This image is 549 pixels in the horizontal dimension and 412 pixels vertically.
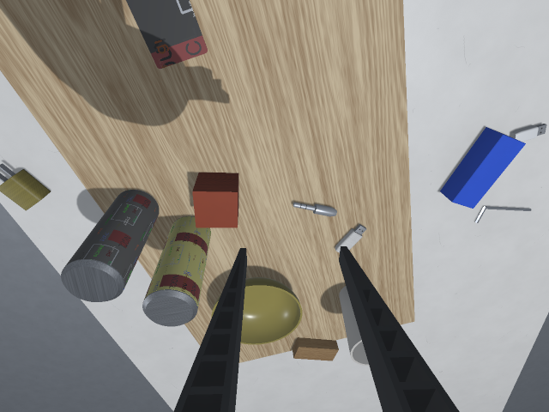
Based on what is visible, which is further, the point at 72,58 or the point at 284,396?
the point at 284,396

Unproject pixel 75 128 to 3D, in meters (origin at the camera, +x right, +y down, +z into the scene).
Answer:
(-0.216, -0.084, 0.321)

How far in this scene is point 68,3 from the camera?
0.264 metres

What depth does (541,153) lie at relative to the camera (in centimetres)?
38.3

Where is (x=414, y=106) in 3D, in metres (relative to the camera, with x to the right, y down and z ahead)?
(0.161, -0.114, 0.338)

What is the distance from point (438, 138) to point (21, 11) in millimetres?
448

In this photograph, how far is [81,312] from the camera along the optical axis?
5.562ft

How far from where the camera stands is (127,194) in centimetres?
35.0

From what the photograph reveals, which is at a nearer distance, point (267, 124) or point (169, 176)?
point (267, 124)

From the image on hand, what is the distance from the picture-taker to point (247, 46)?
292 mm

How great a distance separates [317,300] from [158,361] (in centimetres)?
32.9

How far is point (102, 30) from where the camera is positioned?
0.276 meters

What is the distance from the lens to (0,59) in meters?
0.283

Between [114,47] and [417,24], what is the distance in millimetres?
298

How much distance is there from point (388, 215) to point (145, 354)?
0.494 metres

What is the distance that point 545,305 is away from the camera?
1.831 ft

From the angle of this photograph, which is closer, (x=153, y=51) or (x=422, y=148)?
(x=153, y=51)

